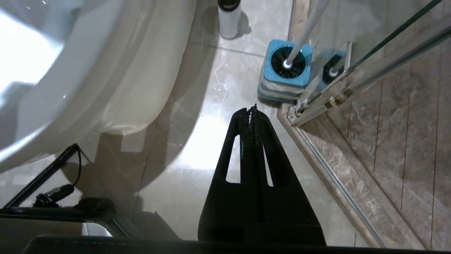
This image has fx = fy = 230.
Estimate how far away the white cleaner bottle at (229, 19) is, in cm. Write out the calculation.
Real size ≈ 5.5 cm
Opposite edges: (218, 19), (240, 19)
Size in the image = 240 - 218 = 22 px
Distance = focal length * real size / size in the image = 230 * 5.5 / 22 = 57.5 cm
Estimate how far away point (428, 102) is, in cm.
60.6
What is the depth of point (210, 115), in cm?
62.7
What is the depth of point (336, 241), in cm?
55.5
